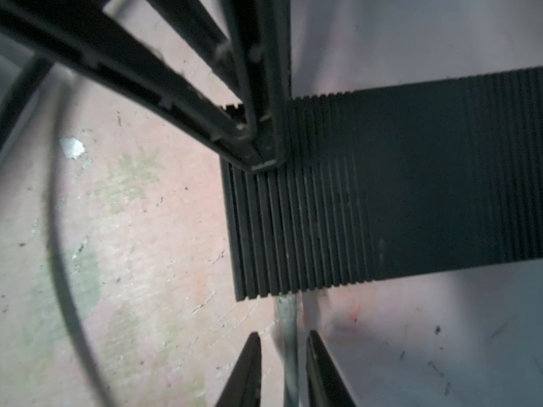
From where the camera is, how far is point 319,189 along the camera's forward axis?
0.278ft

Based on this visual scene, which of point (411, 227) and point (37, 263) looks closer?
point (411, 227)

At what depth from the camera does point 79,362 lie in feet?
0.36

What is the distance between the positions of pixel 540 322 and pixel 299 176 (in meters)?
0.14

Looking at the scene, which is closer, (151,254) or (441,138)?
(441,138)

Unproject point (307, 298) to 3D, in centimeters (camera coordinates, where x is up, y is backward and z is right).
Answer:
(-4.3, -10.7, 1.7)

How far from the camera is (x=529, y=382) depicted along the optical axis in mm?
103

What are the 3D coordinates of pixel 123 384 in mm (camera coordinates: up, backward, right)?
(-80, -109, -70)

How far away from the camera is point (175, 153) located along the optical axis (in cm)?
11.2

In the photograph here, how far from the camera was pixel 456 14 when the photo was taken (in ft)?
0.36

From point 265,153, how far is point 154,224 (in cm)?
6.8

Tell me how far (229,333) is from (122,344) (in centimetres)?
5.1

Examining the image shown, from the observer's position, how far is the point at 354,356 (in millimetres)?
105

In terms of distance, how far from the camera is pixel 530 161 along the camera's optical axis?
3.35 inches

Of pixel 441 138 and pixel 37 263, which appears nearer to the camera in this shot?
pixel 441 138

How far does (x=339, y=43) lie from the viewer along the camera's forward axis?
0.11 meters

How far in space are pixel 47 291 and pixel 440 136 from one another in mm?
184
